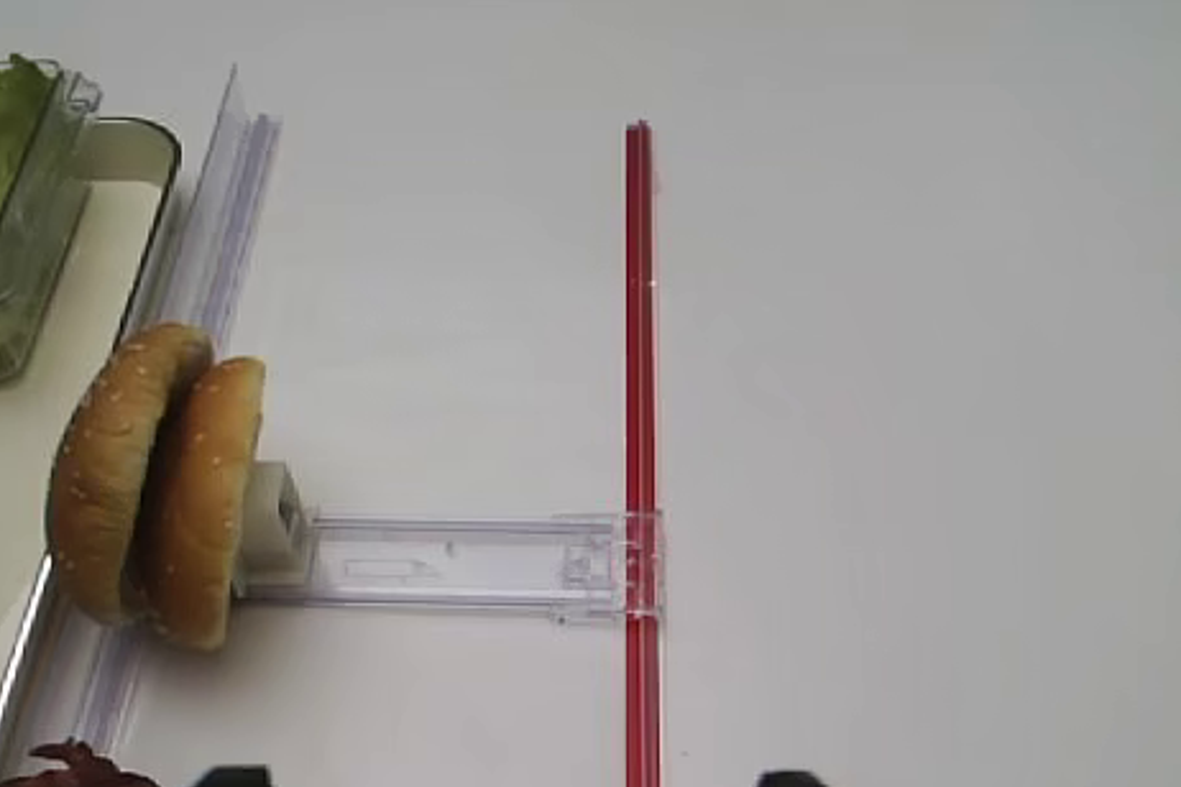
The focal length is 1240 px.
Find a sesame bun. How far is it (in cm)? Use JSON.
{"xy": [95, 484], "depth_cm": 33.0}
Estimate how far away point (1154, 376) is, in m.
0.444
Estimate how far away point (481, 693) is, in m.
0.380
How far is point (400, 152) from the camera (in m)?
0.538
